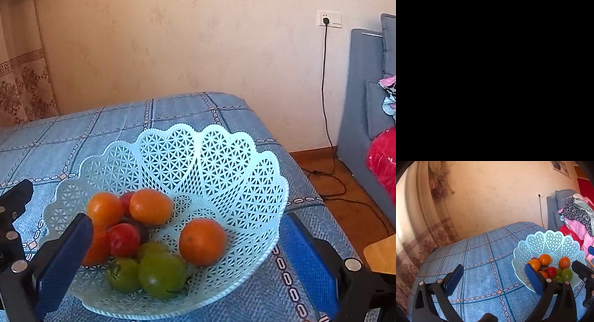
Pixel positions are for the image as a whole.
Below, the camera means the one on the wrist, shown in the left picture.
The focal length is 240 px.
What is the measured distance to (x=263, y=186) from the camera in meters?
0.20

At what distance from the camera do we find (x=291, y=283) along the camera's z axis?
163 millimetres

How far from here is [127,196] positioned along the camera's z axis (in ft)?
0.78

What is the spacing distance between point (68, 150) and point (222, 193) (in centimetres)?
29.0

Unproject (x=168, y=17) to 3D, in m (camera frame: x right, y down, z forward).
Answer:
(-0.133, -0.678, 0.970)

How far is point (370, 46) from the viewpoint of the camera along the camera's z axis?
998 millimetres

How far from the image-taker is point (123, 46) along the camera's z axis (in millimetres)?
1020

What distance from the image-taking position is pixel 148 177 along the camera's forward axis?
10.87 inches

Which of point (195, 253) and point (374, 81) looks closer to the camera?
point (195, 253)

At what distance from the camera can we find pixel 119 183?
0.27m

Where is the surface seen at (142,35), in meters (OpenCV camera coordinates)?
(-0.264, -0.602, 1.004)

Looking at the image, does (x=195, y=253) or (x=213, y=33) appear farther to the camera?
(x=213, y=33)

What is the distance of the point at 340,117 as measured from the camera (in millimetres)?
1356

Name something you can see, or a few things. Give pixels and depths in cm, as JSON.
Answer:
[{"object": "red fruit", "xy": [124, 239], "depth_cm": 16.8}, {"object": "wall socket", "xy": [333, 19], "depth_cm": 100.6}, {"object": "pale blue lattice basket", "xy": [225, 163], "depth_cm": 25.2}]

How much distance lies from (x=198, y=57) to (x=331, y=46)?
2.568 feet

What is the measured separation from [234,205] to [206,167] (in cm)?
6.1

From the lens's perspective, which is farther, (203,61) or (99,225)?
(203,61)

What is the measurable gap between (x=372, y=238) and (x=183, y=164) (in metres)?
1.18
